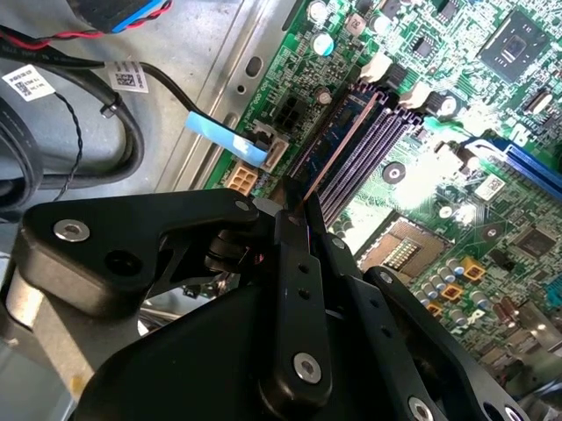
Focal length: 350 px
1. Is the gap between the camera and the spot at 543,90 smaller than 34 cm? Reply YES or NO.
YES
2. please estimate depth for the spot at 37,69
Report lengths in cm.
I'd say 14.7 cm.
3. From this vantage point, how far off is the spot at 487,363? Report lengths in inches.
I'd estimate 10.1 in.
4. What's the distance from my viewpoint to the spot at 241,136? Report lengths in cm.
It's about 14.6 cm away.
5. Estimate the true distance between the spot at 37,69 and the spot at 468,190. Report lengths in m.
About 0.214 m.
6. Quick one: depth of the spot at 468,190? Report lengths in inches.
Roughly 7.3 in.
